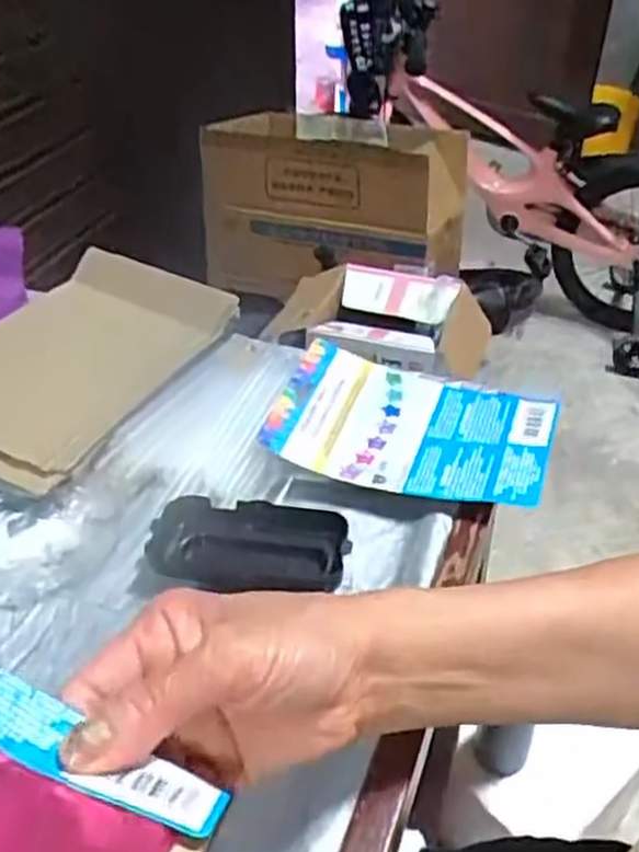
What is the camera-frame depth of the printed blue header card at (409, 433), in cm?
54.0
